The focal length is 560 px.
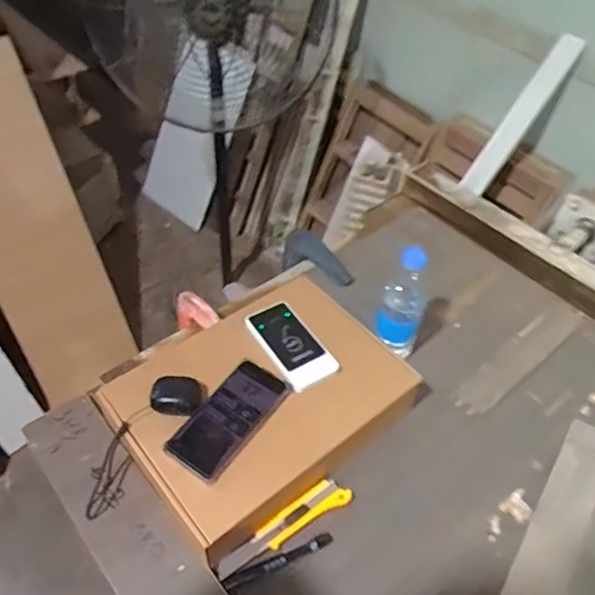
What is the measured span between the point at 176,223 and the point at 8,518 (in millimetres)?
1063

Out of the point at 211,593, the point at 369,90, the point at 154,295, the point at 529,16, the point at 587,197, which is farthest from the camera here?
the point at 154,295

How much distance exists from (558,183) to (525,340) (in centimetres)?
65.7

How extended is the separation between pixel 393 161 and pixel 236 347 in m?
1.004

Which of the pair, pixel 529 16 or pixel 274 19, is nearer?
pixel 529 16

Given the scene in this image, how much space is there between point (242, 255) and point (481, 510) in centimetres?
158.4

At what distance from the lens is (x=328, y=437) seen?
0.697 metres

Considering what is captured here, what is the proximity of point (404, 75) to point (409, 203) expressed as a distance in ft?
2.124

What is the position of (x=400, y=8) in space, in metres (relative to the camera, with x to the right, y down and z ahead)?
(0.290, -0.817, 1.576)

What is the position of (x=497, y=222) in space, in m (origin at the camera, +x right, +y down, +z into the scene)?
(0.399, -0.151, 1.116)

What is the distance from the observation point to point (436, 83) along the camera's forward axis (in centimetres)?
160.3

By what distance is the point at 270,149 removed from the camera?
1.932m

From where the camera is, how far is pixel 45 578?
4.872 ft

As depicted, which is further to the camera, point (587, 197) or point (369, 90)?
point (369, 90)

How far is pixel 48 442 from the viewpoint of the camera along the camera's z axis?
2.442 feet

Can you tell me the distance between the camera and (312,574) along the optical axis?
26.18 inches

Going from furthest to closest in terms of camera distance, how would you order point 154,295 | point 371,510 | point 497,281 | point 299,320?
point 154,295, point 497,281, point 299,320, point 371,510

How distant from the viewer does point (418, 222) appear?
42.16 inches

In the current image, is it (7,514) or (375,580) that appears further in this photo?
(7,514)

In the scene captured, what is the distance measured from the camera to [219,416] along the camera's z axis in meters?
0.694

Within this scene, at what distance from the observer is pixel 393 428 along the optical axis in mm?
790

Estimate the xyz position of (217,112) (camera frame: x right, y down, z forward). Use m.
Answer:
(-0.201, -0.466, 1.403)

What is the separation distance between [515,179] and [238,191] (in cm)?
96.3
